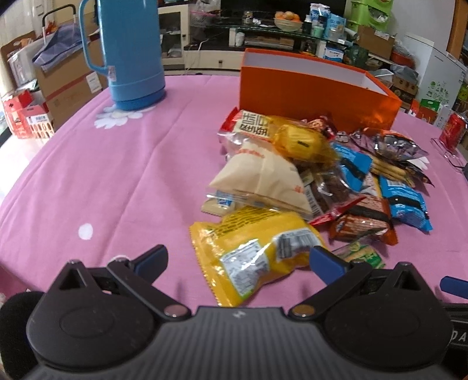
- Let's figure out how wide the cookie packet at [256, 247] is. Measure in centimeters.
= 9.7
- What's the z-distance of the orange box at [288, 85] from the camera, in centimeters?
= 29.0
